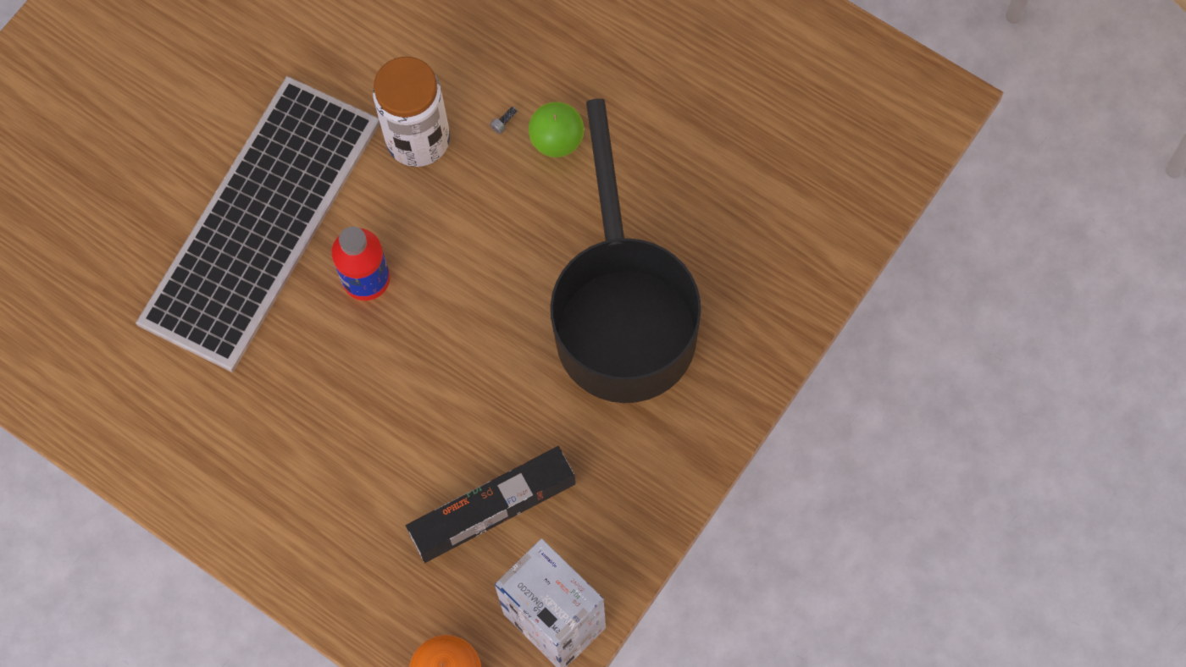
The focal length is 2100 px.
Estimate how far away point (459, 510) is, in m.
2.339
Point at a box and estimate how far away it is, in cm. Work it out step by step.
Pixel: (491, 504)
Edges: (414, 544), (568, 464)
Size in pixels = √((568 - 414)² + (544 - 464)²) = 174 px
Real size ≈ 19.3 cm
Depth = focal length · real size / size in pixels = 2100 · 19.3 / 174 = 232.9 cm
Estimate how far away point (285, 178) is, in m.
2.508
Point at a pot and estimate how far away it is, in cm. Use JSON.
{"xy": [623, 301], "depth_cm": 245.9}
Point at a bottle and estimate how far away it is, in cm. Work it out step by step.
Pixel: (361, 263)
Edges: (337, 270), (384, 255)
Size in pixels = √((384 - 337)² + (270 - 255)²) = 49 px
Real size ≈ 5.6 cm
Depth = focal length · real size / size in pixels = 2100 · 5.6 / 49 = 240.0 cm
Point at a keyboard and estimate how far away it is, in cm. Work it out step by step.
Pixel: (258, 223)
Edges: (184, 348), (332, 96)
Size in pixels = √((332 - 184)² + (348 - 96)²) = 292 px
Real size ≈ 35.8 cm
Depth = focal length · real size / size in pixels = 2100 · 35.8 / 292 = 257.5 cm
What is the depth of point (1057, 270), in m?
3.433
